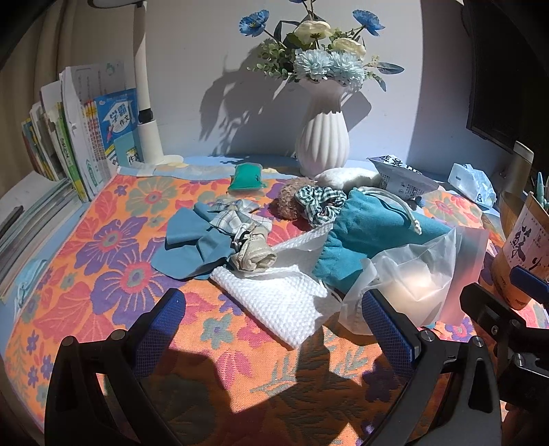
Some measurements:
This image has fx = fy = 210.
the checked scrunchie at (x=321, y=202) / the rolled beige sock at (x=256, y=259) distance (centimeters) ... 12.0
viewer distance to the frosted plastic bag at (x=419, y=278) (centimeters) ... 10.6
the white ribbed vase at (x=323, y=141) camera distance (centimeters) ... 29.4
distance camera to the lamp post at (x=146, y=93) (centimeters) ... 31.9
